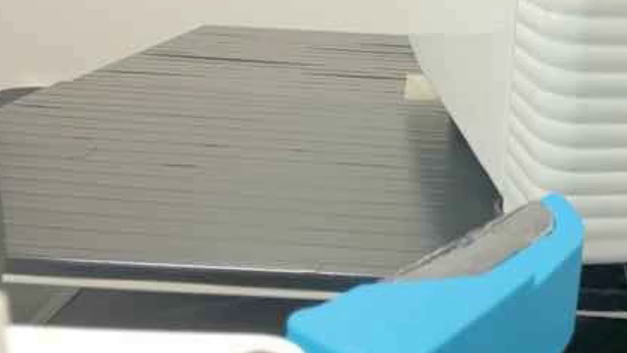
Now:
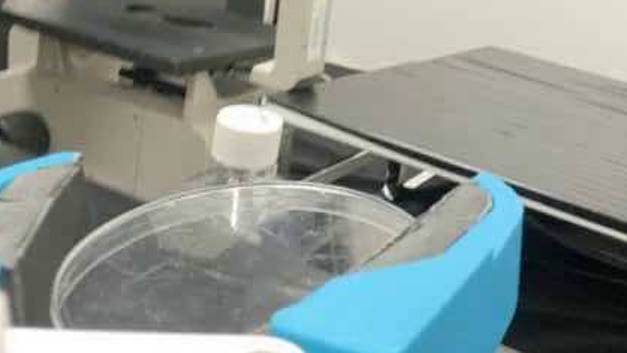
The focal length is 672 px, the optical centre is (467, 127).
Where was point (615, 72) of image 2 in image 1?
[364, 24]
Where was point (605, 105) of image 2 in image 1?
[345, 74]
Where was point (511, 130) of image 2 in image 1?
[195, 158]
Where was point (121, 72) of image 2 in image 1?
out of view
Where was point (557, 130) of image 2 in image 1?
[270, 135]
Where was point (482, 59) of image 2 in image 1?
[184, 48]
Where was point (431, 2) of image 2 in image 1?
out of view
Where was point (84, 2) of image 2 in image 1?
out of view
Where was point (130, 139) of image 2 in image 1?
out of view
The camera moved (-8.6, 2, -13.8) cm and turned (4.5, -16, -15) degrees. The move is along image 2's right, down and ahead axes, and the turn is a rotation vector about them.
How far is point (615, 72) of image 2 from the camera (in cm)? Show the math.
Match in image 1: (364, 24)
Lens distortion: small
Corrected for the turn = (364, 24) rotated by (-4.5, 16, 15) degrees = (574, 79)
Disparity in x = 574 - 615 = -41 px
Pixels from centre = 574 - 467 = 107 px
Depth = (focal length * move right - pixels from centre * move ahead) / disparity = (672 * (-8.6) - 107 * (-13.8)) / (-41) = (-5779.2 - (-1476.6)) / (-41) = -4302.6 / (-41) = 104.9 cm
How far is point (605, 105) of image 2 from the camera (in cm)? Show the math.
Match in image 1: (345, 74)
Lens distortion: small
Corrected for the turn = (345, 74) rotated by (-4.5, 16, 15) degrees = (543, 122)
Disparity in x = 543 - 605 = -62 px
Pixels from centre = 543 - 467 = 76 px
Depth = (focal length * move right - pixels from centre * move ahead) / disparity = (672 * (-8.6) - 76 * (-13.8)) / (-62) = (-5779.2 - (-1048.8)) / (-62) = -4730.4 / (-62) = 76.3 cm
